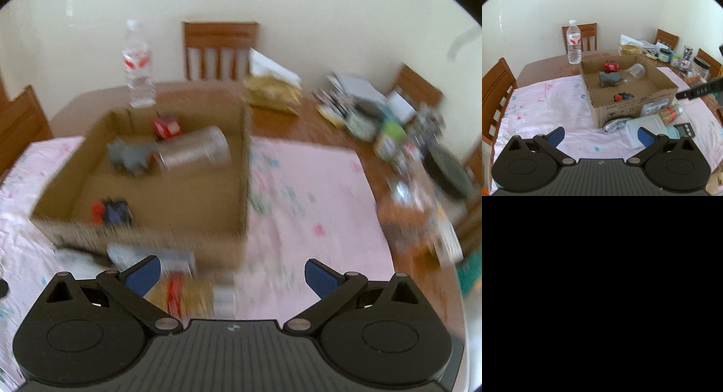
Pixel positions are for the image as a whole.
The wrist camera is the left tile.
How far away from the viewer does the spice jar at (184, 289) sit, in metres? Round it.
0.18 m
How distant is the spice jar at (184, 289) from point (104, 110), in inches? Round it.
20 in
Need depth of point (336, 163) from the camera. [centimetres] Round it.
37 cm
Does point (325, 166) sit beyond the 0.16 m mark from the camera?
Yep
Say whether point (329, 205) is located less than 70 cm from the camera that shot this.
Yep
